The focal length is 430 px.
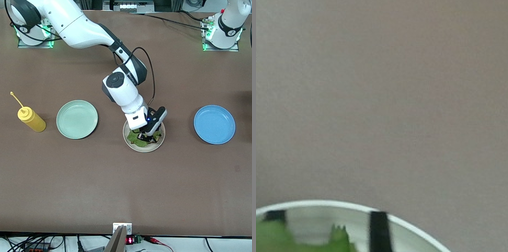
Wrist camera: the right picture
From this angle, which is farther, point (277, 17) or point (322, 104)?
point (277, 17)

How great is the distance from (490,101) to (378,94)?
0.243 feet

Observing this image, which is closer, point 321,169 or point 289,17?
point 321,169

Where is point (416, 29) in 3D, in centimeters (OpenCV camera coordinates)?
(2.4, -7.0, 30.1)

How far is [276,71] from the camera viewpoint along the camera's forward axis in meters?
0.280

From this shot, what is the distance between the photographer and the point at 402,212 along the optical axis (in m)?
0.250

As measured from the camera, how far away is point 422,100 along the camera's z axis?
27.9 cm

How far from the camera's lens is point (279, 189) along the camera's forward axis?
0.250 m

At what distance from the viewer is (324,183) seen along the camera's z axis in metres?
0.253

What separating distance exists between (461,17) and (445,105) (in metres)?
0.074

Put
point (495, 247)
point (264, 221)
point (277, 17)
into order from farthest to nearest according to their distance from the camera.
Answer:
point (277, 17) → point (495, 247) → point (264, 221)

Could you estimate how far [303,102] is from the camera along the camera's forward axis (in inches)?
10.74

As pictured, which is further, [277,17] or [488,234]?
[277,17]

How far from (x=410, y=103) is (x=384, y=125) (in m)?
0.023

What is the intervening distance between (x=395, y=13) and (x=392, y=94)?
0.067 metres

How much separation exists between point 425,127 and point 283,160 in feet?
0.297

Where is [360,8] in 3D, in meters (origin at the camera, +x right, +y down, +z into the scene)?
(-0.016, -0.087, 0.305)

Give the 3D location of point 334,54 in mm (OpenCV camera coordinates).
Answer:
(-33, -50, 288)

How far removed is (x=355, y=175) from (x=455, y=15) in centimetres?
14.0

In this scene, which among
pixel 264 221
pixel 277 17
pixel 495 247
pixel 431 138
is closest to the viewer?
pixel 264 221

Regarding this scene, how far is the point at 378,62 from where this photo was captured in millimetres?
288

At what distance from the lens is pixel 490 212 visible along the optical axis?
0.254m

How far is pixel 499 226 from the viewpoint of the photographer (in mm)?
251
